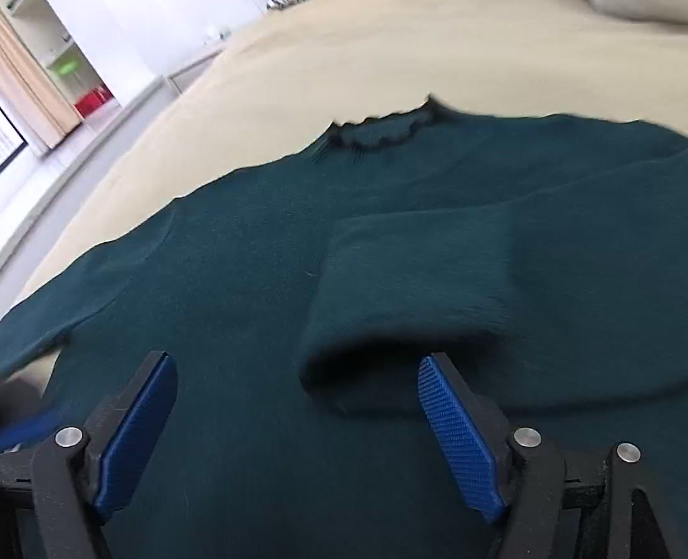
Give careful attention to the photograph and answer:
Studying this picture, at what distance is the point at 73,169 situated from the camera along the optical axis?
43.31 inches

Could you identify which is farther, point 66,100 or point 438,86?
point 66,100

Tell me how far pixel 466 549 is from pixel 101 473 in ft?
0.38

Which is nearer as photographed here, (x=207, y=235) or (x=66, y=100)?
(x=207, y=235)

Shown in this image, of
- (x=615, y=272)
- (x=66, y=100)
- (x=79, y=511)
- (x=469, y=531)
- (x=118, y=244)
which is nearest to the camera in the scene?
(x=79, y=511)

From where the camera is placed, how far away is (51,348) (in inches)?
10.44

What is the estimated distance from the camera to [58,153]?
1.45 metres

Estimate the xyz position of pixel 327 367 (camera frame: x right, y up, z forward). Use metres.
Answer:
(-0.007, -0.039, 0.166)

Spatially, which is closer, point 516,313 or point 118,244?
point 516,313

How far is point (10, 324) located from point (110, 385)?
276 mm

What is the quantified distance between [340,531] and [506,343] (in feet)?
0.32

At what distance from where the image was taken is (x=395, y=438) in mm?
143

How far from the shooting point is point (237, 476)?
0.15 metres

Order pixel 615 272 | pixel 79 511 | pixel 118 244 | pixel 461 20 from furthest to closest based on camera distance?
pixel 461 20, pixel 118 244, pixel 615 272, pixel 79 511

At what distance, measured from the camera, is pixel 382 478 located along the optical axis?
133 mm

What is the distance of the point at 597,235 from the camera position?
0.16 meters

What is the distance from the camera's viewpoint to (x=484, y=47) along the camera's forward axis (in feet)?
1.13

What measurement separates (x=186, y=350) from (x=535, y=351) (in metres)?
0.18

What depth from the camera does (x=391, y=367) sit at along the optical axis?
0.16 meters

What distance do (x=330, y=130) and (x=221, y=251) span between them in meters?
0.14

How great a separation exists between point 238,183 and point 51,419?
0.24 m

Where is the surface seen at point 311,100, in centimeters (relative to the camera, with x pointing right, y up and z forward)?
(-3.2, 19.6, 39.3)

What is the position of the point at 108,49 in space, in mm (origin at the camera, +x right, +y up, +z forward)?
(-1118, 1121, 1379)
